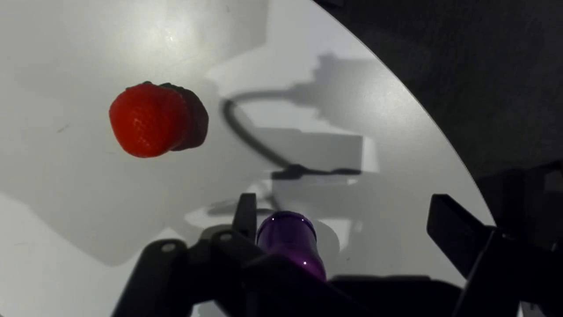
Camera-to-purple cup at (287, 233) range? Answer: 21.9 cm
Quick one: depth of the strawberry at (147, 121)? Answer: 18.1 cm
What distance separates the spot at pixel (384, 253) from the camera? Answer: 25.8 cm
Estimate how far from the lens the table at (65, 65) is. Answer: 21.2 cm
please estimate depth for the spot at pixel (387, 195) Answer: 24.3 cm
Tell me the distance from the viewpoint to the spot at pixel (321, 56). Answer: 21.5 cm
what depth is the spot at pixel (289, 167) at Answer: 23.6 cm
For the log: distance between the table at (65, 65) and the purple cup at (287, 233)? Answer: 18.4 cm
